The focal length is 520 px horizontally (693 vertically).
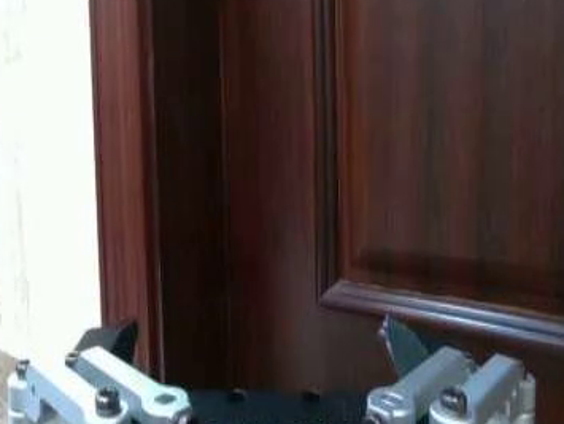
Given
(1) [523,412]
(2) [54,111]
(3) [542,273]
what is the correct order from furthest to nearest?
(2) [54,111] > (3) [542,273] > (1) [523,412]

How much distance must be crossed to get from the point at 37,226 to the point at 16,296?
9.8cm

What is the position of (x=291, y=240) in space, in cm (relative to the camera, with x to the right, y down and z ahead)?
(0.9, 2.0, 52.7)

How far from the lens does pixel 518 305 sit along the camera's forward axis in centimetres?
41.5

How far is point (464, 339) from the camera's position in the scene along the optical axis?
433 mm

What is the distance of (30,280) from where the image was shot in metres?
0.65

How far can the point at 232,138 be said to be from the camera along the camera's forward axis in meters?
0.56

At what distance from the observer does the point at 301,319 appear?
20.82 inches

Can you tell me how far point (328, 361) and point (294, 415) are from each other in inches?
15.10

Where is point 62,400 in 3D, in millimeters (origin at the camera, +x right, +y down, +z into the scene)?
(-56, 36, 131)

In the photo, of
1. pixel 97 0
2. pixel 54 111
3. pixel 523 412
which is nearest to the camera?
pixel 523 412

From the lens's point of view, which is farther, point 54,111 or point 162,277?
point 54,111

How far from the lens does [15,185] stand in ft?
2.18

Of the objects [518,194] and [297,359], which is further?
[297,359]

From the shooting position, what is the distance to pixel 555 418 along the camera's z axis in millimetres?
404

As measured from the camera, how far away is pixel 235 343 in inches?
22.84

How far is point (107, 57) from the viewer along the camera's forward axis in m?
0.50

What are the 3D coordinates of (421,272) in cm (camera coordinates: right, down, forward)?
(11.8, 3.7, 45.6)

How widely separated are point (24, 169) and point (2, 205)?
75mm

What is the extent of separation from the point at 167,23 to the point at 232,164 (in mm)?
134

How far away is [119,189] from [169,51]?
0.12 m

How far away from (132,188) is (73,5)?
198 mm
